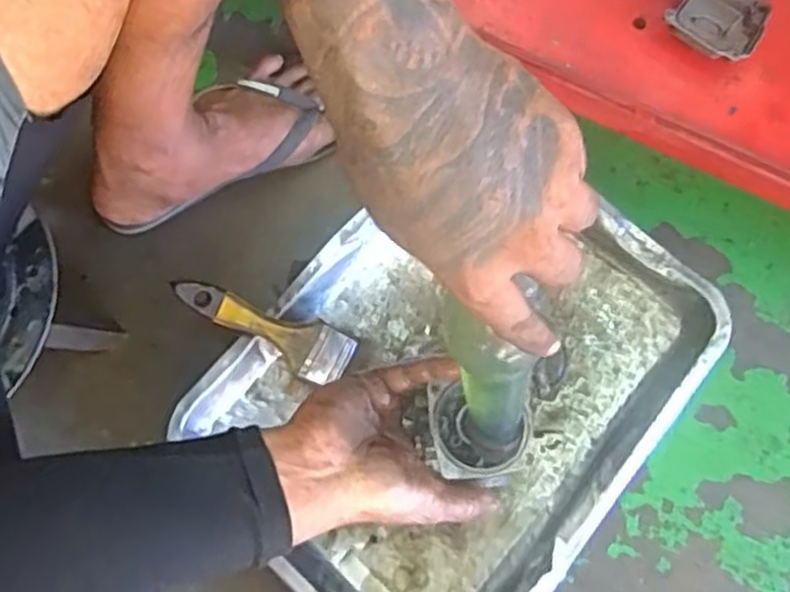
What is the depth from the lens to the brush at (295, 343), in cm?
57.4
